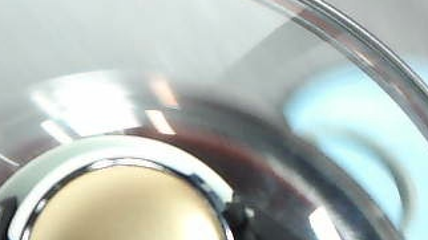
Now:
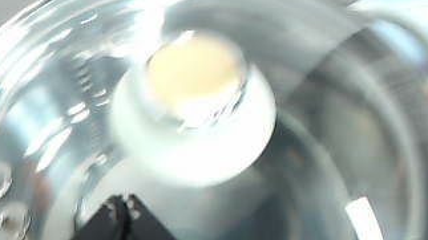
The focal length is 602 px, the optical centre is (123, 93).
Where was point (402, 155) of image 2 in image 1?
out of view
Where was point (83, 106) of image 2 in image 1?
out of view
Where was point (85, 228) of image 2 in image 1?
on the gripper
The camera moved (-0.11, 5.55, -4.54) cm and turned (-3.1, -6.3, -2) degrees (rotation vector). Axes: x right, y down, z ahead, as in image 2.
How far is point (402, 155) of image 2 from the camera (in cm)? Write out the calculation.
Match in image 1: out of view, so can't triangulate
Depth by eye ≈ 29.9 cm
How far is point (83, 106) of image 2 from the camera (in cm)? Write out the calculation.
Match in image 1: out of view, so can't triangulate
Depth by eye ≈ 35.9 cm
